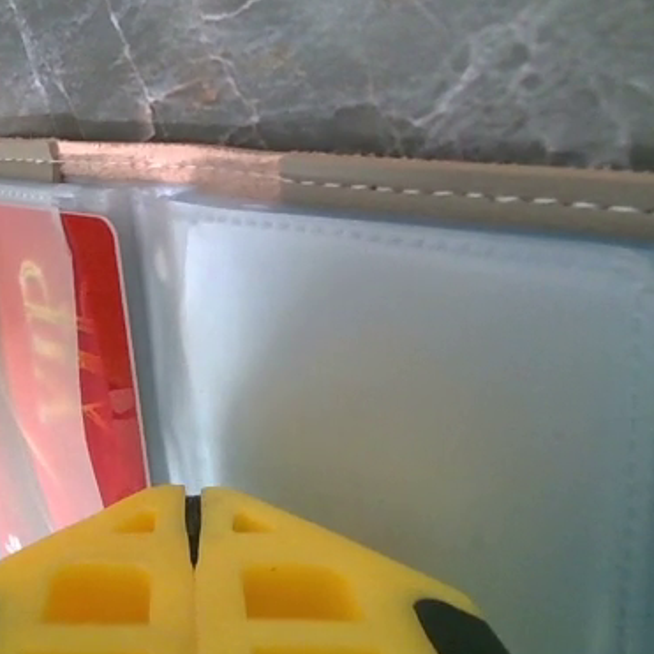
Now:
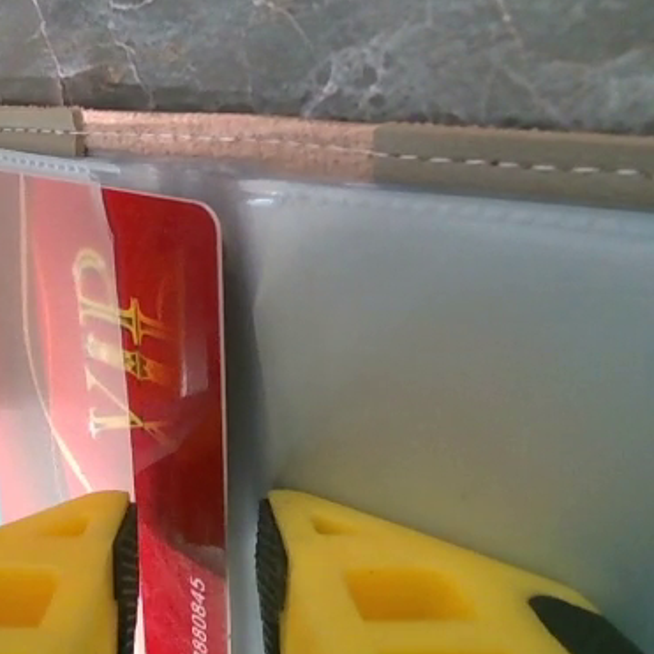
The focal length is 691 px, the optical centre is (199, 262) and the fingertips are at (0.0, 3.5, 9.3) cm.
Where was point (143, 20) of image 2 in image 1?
[240, 28]
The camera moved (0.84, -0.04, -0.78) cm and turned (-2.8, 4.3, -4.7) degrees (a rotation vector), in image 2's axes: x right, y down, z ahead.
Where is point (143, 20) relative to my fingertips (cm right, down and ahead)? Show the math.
Match in image 1: (240, 28)
Lens distortion: small
Without the rotation = (240, 28) rotated by (2.8, -4.3, 4.7) degrees = (209, -7)
Parallax in x = 209 − 143 = 66 px
Pixels from centre = 209 − 199 = 10 px
Depth = (focal length × move right − pixels from centre × move ahead) ÷ parallax = (691 × 0.84 − 10 × (-0.78)) ÷ 66 = (580.44 − (-7.8)) ÷ 66 = 588.24 ÷ 66 = 8.9 cm
Right of the camera = (x − centre x) × depth ÷ focal length = (143 − 199) × 8.9 ÷ 691 = -0.7 cm
Down from the camera = (y − centre y) × depth ÷ focal length = (20 − 262) × 8.9 ÷ 691 = -3.1 cm
Offset = (right, down, depth) − fingertips = (-0.7, -3.1, 8.9) − (0.0, 3.5, 9.3) = (-0.7, -6.6, -0.4) cm
Would the fingertips close on that exact spot? no
